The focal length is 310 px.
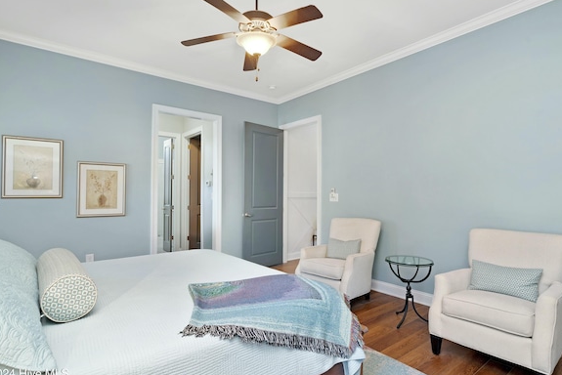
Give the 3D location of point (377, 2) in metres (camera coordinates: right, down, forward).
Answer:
(0.84, -1.61, 2.68)

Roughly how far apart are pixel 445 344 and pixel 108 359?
247 centimetres

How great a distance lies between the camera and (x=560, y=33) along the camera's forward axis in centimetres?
250

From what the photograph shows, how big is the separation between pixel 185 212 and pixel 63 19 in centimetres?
388

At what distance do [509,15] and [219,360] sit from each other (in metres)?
3.55

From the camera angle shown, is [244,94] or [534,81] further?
[244,94]

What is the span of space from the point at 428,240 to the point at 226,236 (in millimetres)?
2863

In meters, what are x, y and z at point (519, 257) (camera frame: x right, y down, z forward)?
(1.87, 0.55, 2.40)

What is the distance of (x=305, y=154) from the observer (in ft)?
19.4

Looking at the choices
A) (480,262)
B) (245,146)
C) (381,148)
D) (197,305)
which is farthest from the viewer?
(245,146)

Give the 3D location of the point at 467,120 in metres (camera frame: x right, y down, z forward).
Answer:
(1.86, -0.67, 3.06)

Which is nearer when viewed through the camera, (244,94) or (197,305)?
(197,305)

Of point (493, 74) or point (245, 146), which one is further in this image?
point (245, 146)

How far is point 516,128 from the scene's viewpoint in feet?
8.94

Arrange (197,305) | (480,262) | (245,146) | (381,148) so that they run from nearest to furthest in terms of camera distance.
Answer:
(197,305), (480,262), (381,148), (245,146)

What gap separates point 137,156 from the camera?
13.6ft

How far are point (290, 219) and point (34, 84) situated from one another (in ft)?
13.0

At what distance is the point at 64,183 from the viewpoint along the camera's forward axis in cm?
366

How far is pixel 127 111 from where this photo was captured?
408 centimetres

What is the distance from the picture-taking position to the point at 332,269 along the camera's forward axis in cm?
326

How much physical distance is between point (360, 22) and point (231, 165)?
279 centimetres

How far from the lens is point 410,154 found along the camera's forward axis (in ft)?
11.6

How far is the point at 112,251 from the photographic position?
3938mm
